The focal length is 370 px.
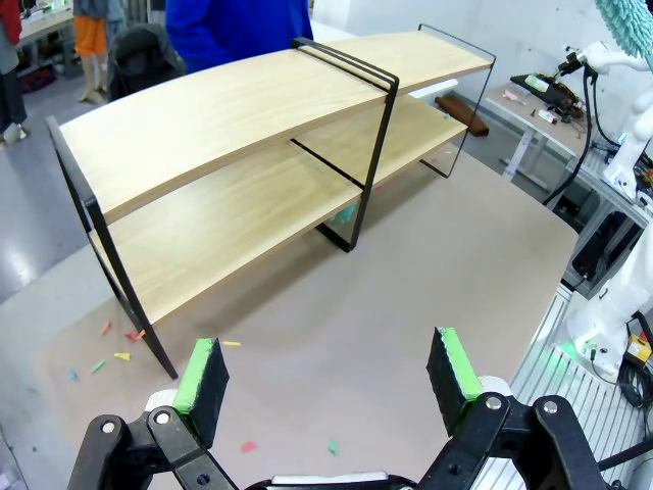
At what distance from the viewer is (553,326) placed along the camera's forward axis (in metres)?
0.840

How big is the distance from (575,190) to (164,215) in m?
2.400

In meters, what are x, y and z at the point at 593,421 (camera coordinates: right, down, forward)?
(0.652, 0.416, 0.664)

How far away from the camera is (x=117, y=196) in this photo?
0.957 ft

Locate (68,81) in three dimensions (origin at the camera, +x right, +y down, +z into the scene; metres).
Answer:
(-2.653, -1.744, 2.866)

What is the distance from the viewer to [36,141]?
2.189 m

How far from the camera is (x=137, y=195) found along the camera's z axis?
0.296 metres

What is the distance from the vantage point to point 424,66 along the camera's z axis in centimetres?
57.9

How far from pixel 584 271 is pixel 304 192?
1943mm

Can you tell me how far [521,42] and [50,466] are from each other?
370.2 cm

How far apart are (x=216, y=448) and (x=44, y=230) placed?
195.9 cm

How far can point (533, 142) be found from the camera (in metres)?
2.710

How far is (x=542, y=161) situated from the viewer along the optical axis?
2711mm

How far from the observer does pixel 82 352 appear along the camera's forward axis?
511 millimetres

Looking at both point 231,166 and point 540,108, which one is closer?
point 231,166

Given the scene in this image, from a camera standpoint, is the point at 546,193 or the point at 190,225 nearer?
the point at 190,225

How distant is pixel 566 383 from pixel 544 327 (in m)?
0.164

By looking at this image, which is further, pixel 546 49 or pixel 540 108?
pixel 546 49

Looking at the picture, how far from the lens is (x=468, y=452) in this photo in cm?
7.4

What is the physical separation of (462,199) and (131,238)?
30.11 inches

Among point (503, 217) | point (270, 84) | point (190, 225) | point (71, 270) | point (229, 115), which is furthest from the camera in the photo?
point (503, 217)

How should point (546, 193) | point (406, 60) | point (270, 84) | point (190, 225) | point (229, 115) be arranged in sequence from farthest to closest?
point (546, 193), point (406, 60), point (190, 225), point (270, 84), point (229, 115)

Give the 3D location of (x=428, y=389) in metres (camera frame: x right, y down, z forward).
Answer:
(0.167, 0.228, 0.563)
